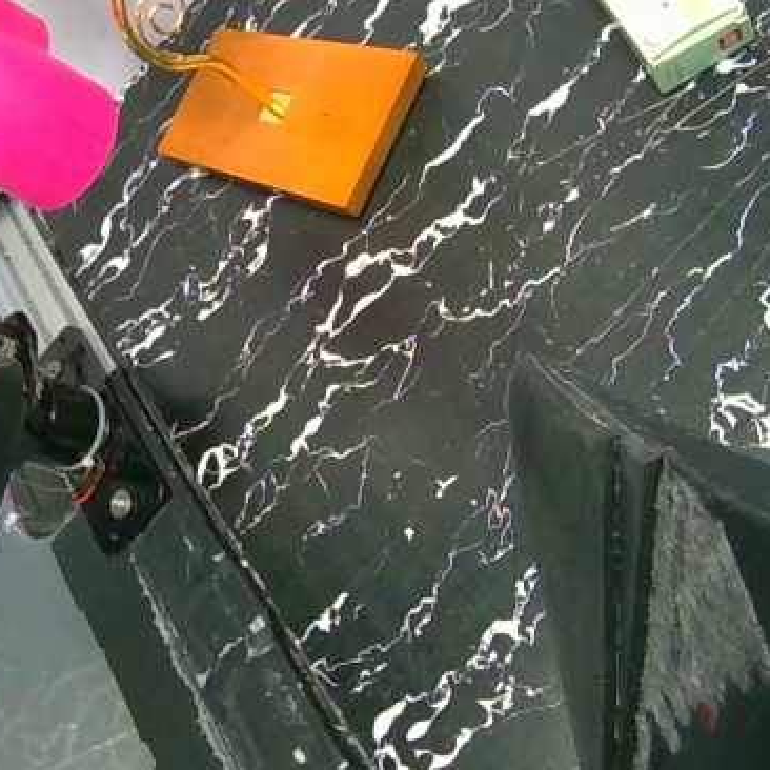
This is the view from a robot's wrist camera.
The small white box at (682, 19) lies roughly 39.3 cm from the fingertips.
